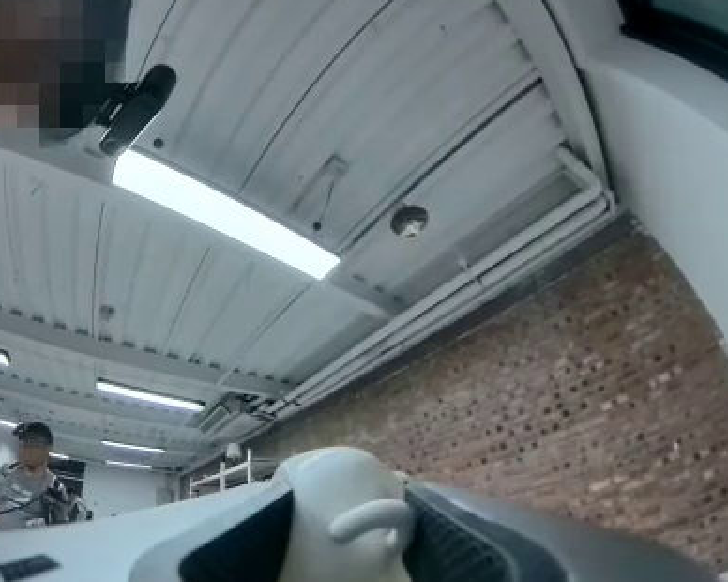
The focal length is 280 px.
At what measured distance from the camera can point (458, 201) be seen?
1.784 m

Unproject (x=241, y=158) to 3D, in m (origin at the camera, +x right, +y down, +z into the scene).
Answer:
(-0.611, -0.689, 1.343)

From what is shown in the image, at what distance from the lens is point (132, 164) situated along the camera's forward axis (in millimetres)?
931

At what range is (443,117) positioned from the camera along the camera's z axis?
4.504 ft

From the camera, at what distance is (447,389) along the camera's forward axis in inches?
77.83

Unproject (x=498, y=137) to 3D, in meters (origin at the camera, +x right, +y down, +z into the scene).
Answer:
(0.753, -0.884, 1.483)

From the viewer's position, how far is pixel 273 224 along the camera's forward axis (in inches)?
51.19

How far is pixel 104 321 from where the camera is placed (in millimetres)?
1911

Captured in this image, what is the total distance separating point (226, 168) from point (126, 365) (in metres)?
2.111

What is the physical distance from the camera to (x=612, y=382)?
49.10 inches

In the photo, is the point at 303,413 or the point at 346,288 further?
the point at 303,413

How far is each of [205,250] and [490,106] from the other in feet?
6.062

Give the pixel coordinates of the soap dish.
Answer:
[331, 581]

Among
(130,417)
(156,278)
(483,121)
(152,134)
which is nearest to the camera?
(152,134)

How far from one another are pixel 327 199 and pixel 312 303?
92.8 cm

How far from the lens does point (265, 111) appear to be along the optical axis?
3.968 feet

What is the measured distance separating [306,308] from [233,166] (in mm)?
1264
